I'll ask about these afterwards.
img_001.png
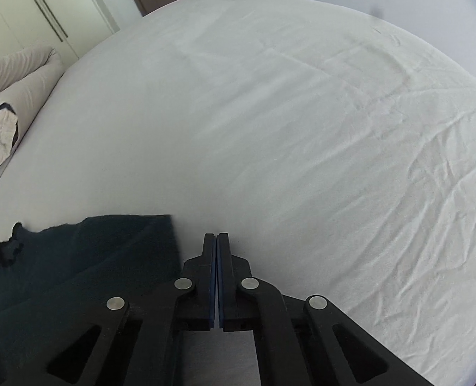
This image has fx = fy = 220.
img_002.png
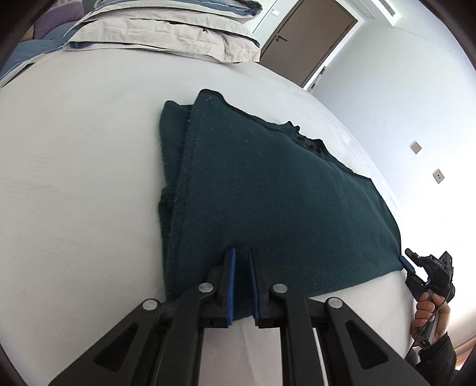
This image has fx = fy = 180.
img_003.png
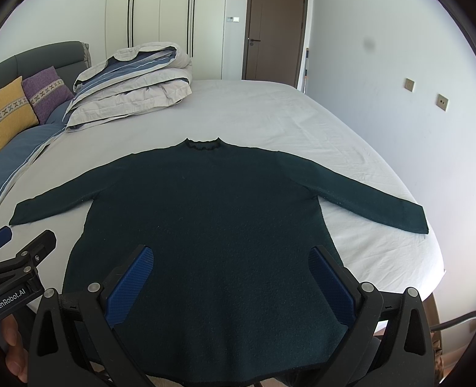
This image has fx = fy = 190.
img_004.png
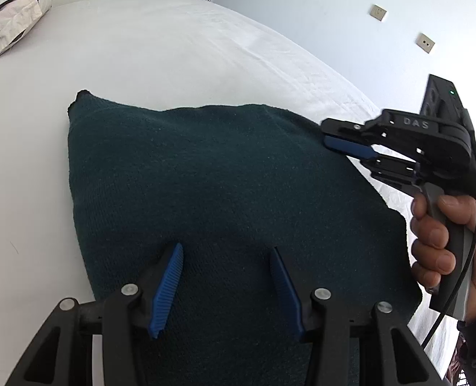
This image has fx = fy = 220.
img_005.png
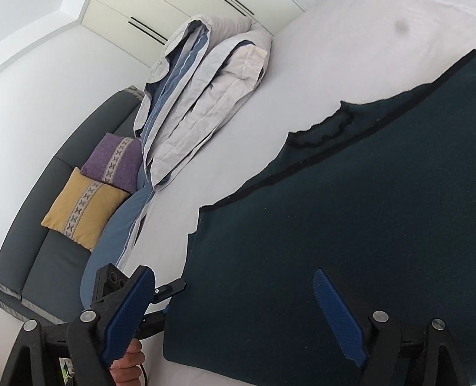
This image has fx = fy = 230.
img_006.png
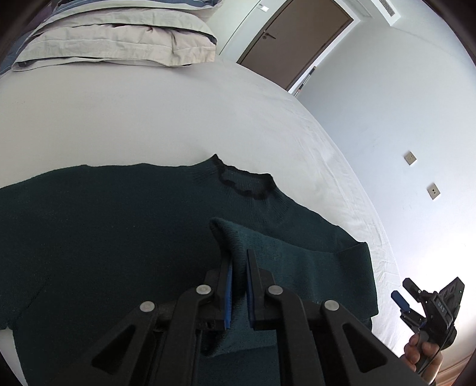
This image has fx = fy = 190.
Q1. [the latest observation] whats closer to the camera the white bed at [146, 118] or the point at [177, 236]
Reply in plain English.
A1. The point at [177, 236], I think.

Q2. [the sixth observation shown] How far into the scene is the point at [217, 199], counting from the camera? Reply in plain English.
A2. About 8.5 inches.

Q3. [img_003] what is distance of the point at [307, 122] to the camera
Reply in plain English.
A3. It's 29.8 inches away.

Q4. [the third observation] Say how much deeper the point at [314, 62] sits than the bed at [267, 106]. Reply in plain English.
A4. The point at [314, 62] is 51.9 inches farther back.

